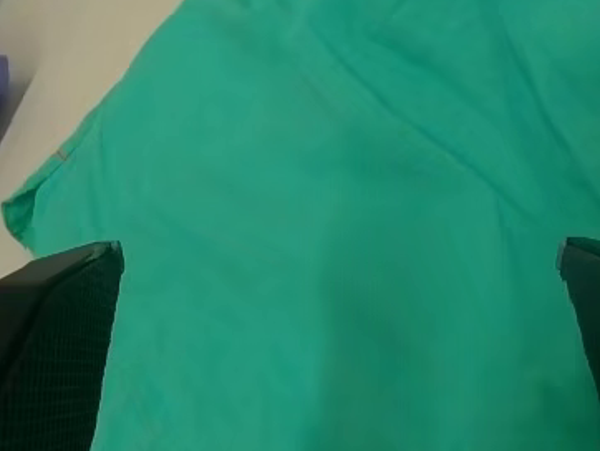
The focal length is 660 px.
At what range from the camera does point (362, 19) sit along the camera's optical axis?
0.200 meters

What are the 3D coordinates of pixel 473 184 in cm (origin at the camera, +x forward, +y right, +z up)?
(14.7, 3.8, 0.9)

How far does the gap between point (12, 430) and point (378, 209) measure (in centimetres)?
11.1

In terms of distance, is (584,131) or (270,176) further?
(270,176)

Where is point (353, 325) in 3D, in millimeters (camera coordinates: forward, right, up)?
(152, 12, -23)

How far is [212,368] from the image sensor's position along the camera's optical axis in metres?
0.177

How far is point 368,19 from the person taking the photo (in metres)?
0.197

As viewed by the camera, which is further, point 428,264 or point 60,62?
point 60,62

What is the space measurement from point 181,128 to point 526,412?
17.7 cm

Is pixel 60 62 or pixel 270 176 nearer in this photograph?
pixel 270 176

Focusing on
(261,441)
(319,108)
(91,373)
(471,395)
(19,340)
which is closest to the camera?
(19,340)

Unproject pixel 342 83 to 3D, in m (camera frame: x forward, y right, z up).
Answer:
(0.194, 0.012, 0.042)

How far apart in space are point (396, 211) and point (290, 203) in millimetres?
39

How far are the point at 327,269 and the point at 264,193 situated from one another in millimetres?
43

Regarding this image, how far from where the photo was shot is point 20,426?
67 mm

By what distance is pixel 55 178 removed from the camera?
1.047ft

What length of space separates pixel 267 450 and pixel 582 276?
0.086m

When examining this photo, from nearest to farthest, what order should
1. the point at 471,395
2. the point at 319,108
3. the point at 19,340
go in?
the point at 19,340 → the point at 471,395 → the point at 319,108

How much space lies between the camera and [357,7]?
204 mm

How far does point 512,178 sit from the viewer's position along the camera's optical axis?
140mm

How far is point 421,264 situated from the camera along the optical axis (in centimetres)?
14.8

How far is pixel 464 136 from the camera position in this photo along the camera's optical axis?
0.154 meters

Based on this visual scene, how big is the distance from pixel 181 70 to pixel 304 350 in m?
0.159
